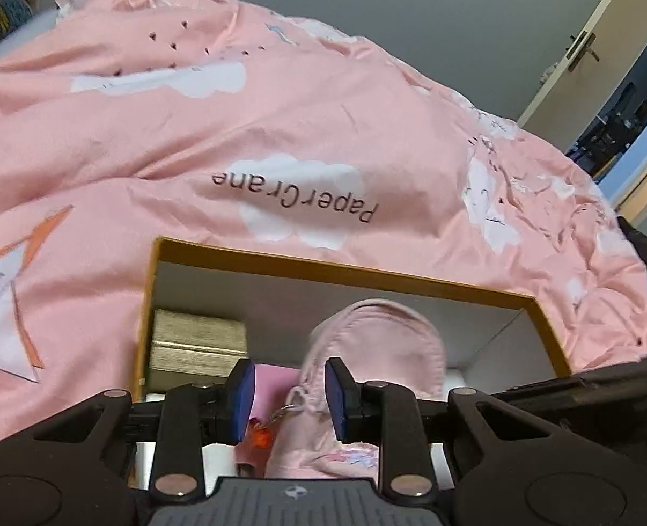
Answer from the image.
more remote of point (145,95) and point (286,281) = point (145,95)
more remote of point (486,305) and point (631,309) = point (631,309)
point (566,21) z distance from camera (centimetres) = 147.4
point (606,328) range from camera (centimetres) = 47.3
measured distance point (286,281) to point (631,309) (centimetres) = 61.2
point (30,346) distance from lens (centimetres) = 19.1
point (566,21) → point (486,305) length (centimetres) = 204.9
